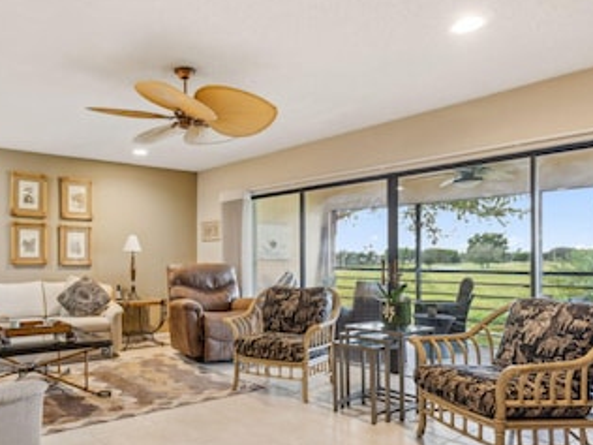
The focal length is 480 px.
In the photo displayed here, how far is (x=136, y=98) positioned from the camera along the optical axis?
12.8 ft

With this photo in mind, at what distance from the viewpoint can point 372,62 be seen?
3.51 metres

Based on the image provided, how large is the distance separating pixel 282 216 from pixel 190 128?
3114 mm

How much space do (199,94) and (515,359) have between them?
248cm

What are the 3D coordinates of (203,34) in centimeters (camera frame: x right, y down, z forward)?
(-58, -111, 289)

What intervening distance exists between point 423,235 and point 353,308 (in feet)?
3.75

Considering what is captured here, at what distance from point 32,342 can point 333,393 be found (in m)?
2.51

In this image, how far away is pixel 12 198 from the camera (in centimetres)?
535

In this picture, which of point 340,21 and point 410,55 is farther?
point 410,55

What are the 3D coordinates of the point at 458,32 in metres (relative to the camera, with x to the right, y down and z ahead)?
(0.91, -1.10, 3.14)

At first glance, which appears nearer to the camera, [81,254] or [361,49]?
[361,49]

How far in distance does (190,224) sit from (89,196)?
1627mm

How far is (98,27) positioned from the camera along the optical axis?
2.70 m

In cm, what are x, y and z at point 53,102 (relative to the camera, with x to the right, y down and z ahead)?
(-208, -102, 388)

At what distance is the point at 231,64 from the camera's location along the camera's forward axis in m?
3.34

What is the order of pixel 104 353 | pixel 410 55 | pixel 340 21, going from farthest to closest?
pixel 104 353, pixel 410 55, pixel 340 21

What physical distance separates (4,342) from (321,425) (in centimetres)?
257

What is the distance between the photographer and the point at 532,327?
3200 mm

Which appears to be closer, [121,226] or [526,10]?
[526,10]

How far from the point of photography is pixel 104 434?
283 centimetres

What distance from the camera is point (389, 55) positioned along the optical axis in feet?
11.2

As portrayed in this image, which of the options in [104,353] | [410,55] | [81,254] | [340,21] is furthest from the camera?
[81,254]

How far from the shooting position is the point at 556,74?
393 centimetres
